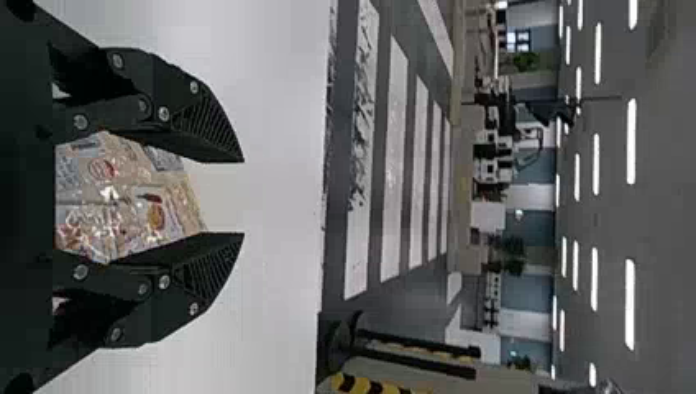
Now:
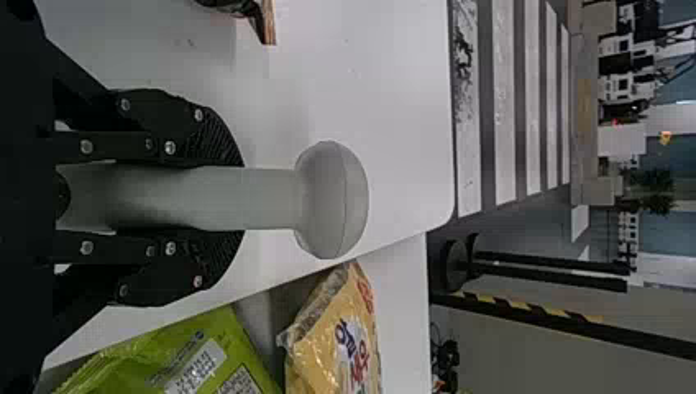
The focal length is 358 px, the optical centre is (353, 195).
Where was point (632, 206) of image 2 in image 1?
[496, 267]
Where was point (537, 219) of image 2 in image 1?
[417, 288]
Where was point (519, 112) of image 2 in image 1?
[406, 194]
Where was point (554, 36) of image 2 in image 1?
[438, 126]
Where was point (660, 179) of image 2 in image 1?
[516, 246]
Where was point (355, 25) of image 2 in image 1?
[235, 303]
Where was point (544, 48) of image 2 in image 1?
[430, 138]
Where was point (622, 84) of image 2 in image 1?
[490, 168]
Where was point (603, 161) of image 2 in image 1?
[474, 231]
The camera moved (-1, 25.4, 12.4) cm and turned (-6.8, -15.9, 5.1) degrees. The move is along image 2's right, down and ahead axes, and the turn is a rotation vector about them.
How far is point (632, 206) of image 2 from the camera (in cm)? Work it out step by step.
Match in image 1: (496, 267)
Lens distortion: small
Corrected for the turn = (496, 267) rotated by (6.8, 15.9, -5.1) degrees = (631, 212)
Parallax in y = 212 - 206 = 6 px, too small to triangulate
Estimated depth ≈ 1209.3 cm
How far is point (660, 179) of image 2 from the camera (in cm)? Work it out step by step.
Match in image 1: (516, 246)
Lens distortion: small
Corrected for the turn = (516, 246) rotated by (6.8, 15.9, -5.1) degrees = (658, 186)
Parallax in y = 186 - 179 = 7 px, too small to triangulate
Estimated depth ≈ 1166.3 cm
